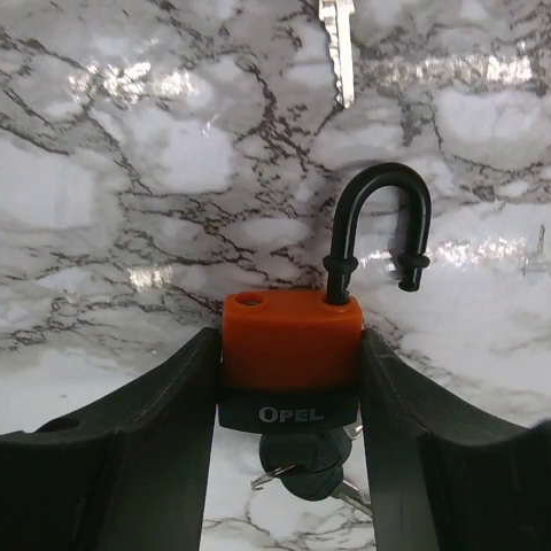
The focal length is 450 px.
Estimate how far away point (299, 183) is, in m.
0.136
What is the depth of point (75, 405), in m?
0.158
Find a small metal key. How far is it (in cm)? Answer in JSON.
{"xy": [341, 45], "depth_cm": 12.2}
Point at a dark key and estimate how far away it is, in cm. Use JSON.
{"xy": [312, 452], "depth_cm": 15.6}
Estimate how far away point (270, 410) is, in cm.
13.7
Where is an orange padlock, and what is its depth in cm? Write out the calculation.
Position in the image: (289, 339)
Endpoints: (255, 432), (384, 163)
Size in the image = √((384 - 255)² + (432 - 163)²) = 298 px
Real size ≈ 9.0 cm
Depth = focal length × real size / size in the image = 450 × 9.0 / 298 = 13.6 cm
